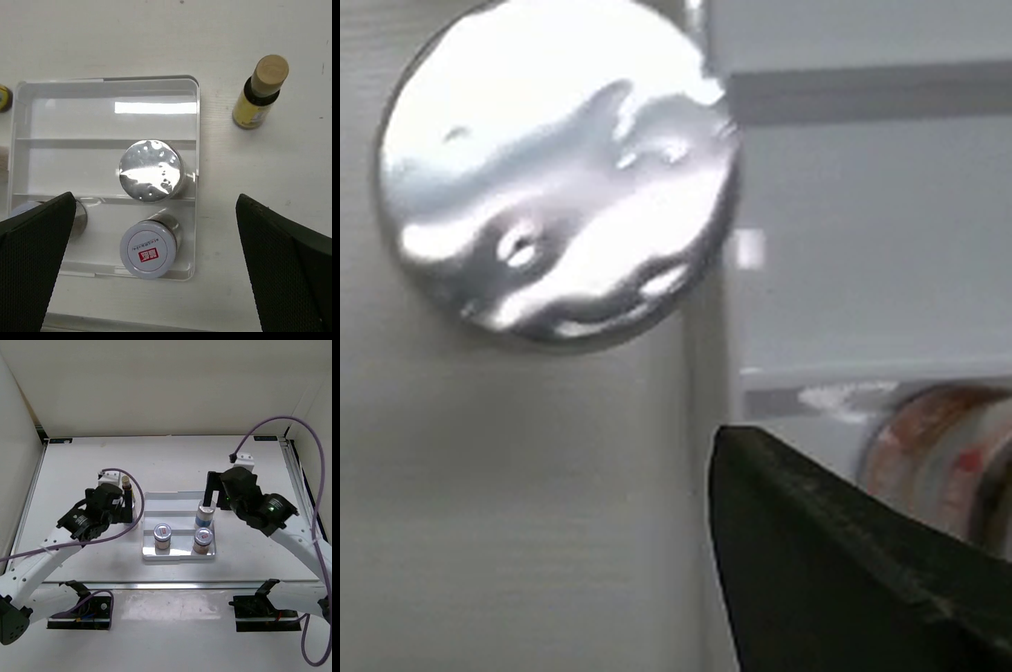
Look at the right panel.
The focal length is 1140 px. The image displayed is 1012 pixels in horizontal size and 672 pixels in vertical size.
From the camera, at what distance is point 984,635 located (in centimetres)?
8.5

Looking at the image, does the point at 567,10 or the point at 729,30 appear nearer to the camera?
the point at 567,10

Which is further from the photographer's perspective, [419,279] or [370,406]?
[370,406]

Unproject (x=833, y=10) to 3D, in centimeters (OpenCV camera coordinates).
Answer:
(4.3, -9.1, 33.3)

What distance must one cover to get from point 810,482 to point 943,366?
0.739 ft

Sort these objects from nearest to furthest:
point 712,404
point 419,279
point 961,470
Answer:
1. point 419,279
2. point 961,470
3. point 712,404

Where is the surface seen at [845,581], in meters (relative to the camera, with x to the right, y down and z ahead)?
(0.014, 0.021, 0.105)

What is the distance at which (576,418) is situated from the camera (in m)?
0.326

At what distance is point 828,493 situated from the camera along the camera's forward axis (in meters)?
0.120

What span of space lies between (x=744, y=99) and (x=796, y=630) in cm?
22.9

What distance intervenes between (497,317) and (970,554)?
90 mm

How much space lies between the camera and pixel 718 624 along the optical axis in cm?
32.8

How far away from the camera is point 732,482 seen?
14.4 centimetres

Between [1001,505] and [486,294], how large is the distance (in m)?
0.133

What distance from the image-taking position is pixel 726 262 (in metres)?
0.294

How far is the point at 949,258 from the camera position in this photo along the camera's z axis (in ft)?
1.120

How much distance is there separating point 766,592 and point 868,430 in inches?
8.42

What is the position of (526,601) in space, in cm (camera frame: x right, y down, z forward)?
(-4.2, 7.5, 32.3)

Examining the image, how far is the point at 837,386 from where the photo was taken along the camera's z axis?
33.5 cm

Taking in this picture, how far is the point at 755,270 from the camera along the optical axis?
0.329 meters

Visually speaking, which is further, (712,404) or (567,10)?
(712,404)

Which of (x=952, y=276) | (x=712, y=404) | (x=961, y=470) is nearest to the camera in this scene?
(x=961, y=470)
